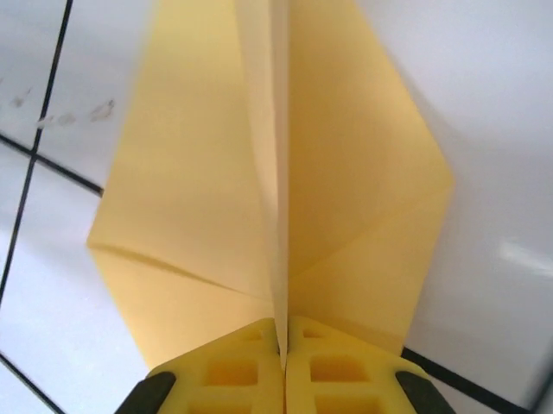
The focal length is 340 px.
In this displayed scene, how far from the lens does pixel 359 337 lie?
93 mm

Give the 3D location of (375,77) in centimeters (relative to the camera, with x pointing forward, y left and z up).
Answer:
(9.2, -2.7, 3.6)

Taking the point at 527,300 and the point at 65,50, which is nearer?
the point at 527,300

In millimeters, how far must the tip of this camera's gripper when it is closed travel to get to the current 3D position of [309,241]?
27

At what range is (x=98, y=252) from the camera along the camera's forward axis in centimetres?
13.7

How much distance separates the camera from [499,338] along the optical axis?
8.4 cm

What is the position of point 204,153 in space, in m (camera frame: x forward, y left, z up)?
(0.116, 0.024, 0.019)

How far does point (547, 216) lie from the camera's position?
80 millimetres

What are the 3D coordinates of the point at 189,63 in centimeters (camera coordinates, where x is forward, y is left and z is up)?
(11.8, 3.0, 5.1)

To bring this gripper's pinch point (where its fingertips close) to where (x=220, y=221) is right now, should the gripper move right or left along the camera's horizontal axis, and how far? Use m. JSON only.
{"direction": "left", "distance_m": 0.020}

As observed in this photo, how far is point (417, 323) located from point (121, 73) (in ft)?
0.445

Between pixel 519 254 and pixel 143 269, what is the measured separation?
0.117m

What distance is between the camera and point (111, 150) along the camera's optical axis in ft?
0.443

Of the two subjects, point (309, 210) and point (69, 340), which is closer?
point (309, 210)

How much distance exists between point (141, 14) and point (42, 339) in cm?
14.7

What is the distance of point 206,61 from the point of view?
11.5 centimetres

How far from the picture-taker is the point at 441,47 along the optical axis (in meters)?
0.088

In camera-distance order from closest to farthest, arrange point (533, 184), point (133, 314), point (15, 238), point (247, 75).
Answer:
1. point (533, 184)
2. point (247, 75)
3. point (133, 314)
4. point (15, 238)

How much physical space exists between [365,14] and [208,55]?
52 mm

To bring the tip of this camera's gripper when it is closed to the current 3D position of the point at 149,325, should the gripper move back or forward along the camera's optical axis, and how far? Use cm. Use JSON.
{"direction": "forward", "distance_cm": 3.3}

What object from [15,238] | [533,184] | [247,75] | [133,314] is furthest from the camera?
[15,238]

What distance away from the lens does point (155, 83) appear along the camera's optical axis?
125 millimetres

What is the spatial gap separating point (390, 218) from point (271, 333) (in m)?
0.042

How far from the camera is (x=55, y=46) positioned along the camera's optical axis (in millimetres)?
147

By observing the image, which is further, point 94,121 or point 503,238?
point 94,121

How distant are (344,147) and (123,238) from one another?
89mm

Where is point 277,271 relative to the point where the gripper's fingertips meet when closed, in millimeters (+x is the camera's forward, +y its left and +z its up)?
(7, 2, 17)
